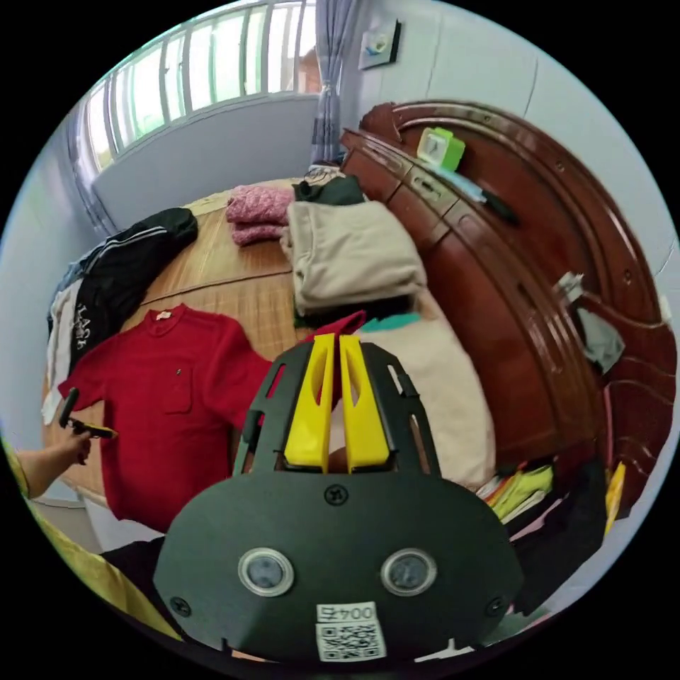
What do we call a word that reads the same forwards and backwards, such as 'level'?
A word that reads the same in both directions is called a palindrome.
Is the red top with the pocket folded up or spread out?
The red top is spread out flat.
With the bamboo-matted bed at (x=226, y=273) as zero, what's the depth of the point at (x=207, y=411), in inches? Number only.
-8
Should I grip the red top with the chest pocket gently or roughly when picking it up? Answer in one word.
Gently
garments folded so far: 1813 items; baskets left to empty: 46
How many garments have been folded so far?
So far, 1813 items have been folded.
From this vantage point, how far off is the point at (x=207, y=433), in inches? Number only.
18
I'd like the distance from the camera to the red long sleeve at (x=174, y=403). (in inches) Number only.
18
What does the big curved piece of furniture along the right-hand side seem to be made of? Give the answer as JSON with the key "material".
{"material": "wood"}
